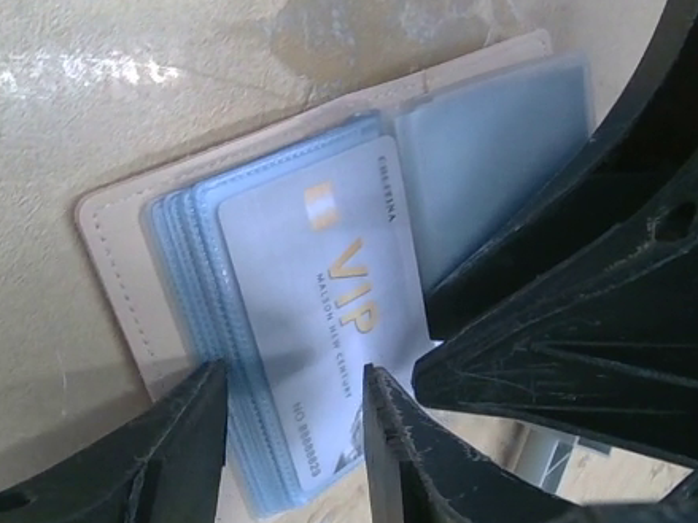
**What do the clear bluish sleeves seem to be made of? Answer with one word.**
Plastic

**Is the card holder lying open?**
Yes, the card holder is lying open.

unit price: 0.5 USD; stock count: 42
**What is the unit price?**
The unit price is 0.5 USD.

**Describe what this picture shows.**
Black gripper fingers are positioned over an open card holder with clear bluish sleeves and a pale card marked VIP, resting on a beige surface.

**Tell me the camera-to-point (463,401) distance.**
164 millimeters

